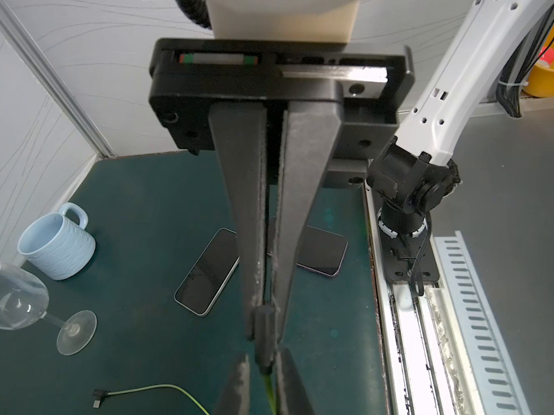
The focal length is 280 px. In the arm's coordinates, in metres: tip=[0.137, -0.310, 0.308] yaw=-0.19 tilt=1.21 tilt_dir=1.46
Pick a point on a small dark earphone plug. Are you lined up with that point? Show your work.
Small dark earphone plug: at (264, 336)
Going straight down, the gripper lands at: (262, 367)
Gap right in the image ≈ 0.002 m
Gap up in the image ≈ 0.006 m
Image right, in the arm's axes = (cos(yaw), sin(yaw)) = (cos(-0.19), sin(-0.19)) = (0.982, -0.189)
Image up, in the arm's axes = (-sin(yaw), cos(yaw)) = (0.189, 0.982)
Move = gap right × image right + gap up × image up = 0.002 × (0.982, -0.189) + 0.006 × (0.189, 0.982) = (0.003, 0.006) m
New position = tip + move = (0.137, -0.310) + (0.003, 0.006) = (0.140, -0.304) m
Length of the move = √(0.003² + 0.006²) = 0.007 m
Lined up (within 0.02 m)? 0.007 < 0.02, so yes
